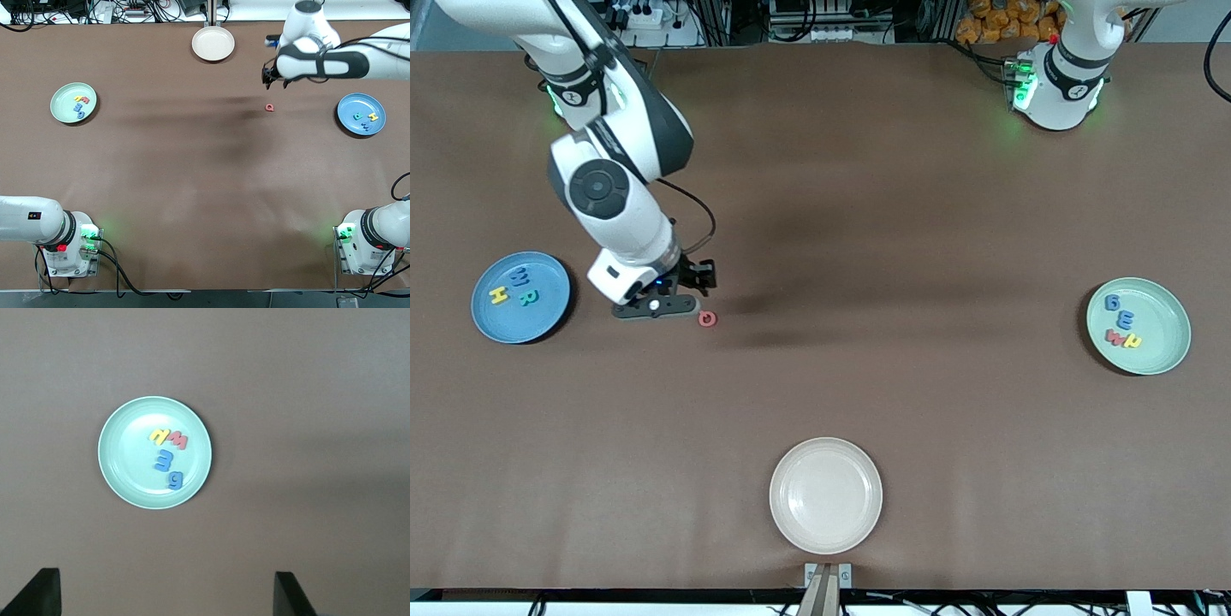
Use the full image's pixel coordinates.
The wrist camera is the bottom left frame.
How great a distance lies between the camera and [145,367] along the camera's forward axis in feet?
2.056

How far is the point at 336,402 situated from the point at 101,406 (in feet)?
1.348

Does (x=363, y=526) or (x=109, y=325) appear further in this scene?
(x=363, y=526)

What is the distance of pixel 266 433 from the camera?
2.100 feet

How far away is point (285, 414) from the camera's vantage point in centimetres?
63.4

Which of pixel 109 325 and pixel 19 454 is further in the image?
pixel 19 454

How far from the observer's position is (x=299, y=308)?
1.983 ft

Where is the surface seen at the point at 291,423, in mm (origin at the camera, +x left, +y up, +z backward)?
(-150, 67, -636)

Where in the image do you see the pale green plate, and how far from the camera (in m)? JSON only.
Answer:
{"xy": [113, 472], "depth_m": 0.644}

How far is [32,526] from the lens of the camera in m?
0.682

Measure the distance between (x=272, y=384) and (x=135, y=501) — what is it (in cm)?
31.7

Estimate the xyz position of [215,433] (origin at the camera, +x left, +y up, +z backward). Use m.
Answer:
(-0.018, 0.052, -0.643)

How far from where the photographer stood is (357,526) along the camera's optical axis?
0.664m

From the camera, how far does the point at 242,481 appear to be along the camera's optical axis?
2.151 feet

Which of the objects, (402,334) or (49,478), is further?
(49,478)

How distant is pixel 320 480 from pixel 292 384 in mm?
177

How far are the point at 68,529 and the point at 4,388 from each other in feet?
0.945

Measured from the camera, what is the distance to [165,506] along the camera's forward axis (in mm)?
641
